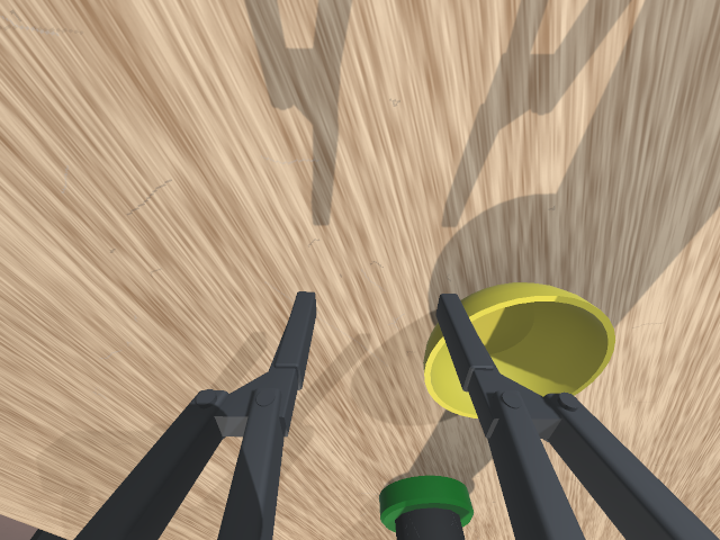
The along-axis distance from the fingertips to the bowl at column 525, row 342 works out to 2.5 centimeters.
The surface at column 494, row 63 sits 10.0 centimeters from the camera.
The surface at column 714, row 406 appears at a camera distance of 21.1 centimeters.
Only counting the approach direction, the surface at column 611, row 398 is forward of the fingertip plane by 3.2 centimeters.
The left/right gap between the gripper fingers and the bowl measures 9.0 centimeters right.
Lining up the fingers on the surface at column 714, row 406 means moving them 25.7 centimeters right and 12.2 centimeters down.
